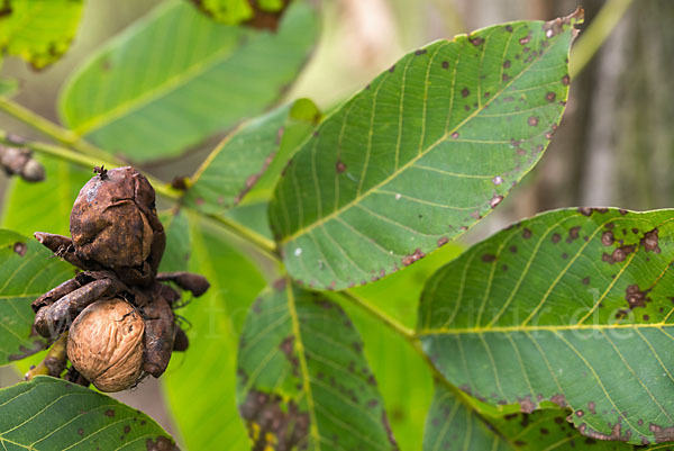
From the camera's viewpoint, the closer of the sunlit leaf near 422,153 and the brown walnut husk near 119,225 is the brown walnut husk.
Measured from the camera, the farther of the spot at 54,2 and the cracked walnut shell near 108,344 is the spot at 54,2.
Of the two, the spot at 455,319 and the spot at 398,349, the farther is the spot at 398,349.
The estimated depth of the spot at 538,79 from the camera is 36.3 centimeters.
